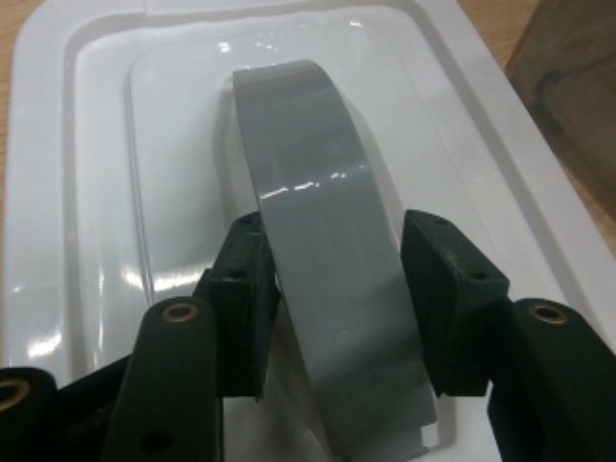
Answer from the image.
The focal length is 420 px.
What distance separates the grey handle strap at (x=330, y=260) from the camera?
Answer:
The grey handle strap at (x=330, y=260) appears at a camera distance of 0.088 meters.
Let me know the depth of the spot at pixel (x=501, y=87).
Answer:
Along the camera's viewing axis, the spot at pixel (x=501, y=87) is 0.170 meters out.
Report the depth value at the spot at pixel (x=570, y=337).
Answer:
The spot at pixel (x=570, y=337) has a depth from the camera of 0.065 meters.
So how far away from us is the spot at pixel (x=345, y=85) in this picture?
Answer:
Looking through the camera, the spot at pixel (x=345, y=85) is about 0.162 meters away.
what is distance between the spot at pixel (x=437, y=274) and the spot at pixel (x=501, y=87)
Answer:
The spot at pixel (x=501, y=87) lies at a distance from the spot at pixel (x=437, y=274) of about 0.123 meters.
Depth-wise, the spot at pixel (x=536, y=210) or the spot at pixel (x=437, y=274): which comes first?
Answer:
Between the spot at pixel (x=536, y=210) and the spot at pixel (x=437, y=274), the one that comes first in depth is the spot at pixel (x=437, y=274).
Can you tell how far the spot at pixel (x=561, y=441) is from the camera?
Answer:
The camera's distance to the spot at pixel (x=561, y=441) comes out to 0.051 meters.
